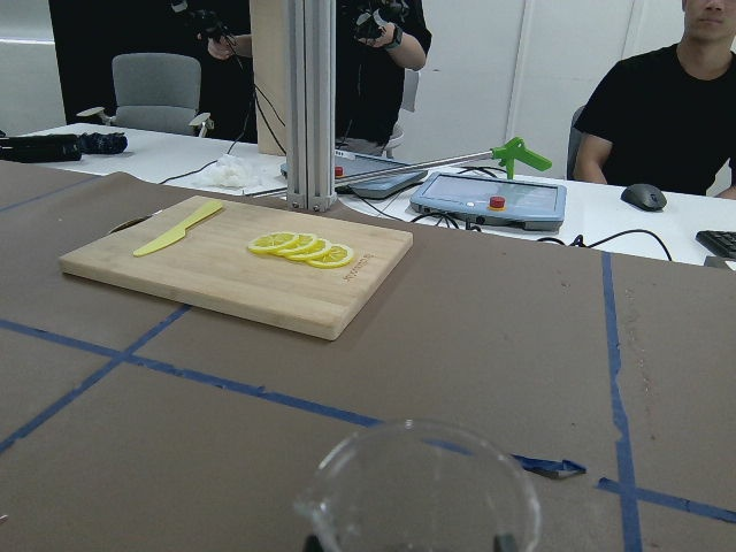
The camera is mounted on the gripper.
Of the pair the point at column 316, row 158 and the point at column 78, row 154, the one farther out is the point at column 78, row 154.
The distance from the camera to the point at column 414, row 252 is 65.8 cm.
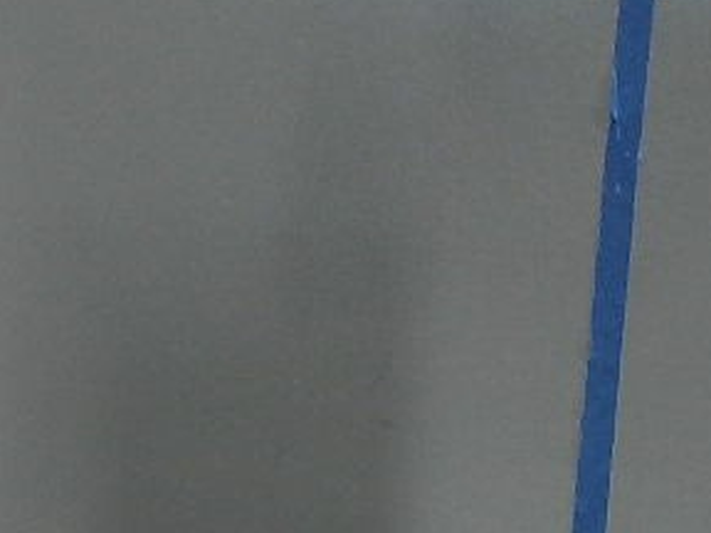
The distance from the camera to the point at column 613, row 373 is 33.1 cm.
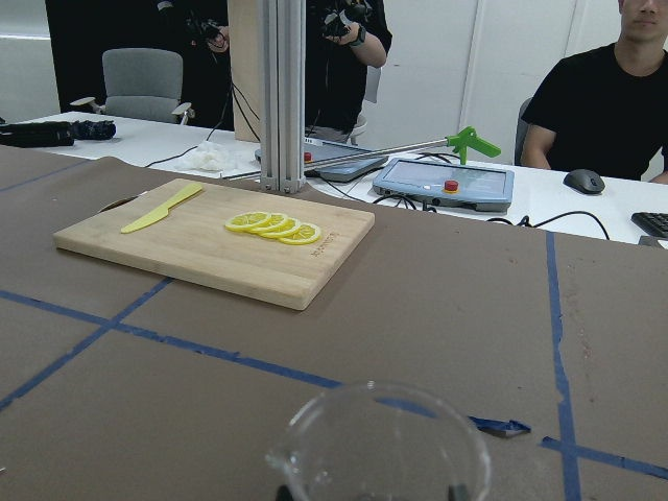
The distance from the camera to the point at column 544, row 40 is 221.9 cm.
